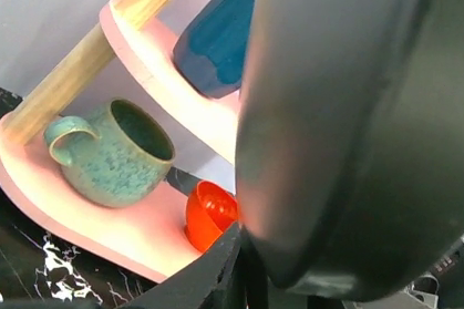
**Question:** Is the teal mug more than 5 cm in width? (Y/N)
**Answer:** Y.

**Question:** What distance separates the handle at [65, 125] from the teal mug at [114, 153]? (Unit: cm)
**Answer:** 5.0

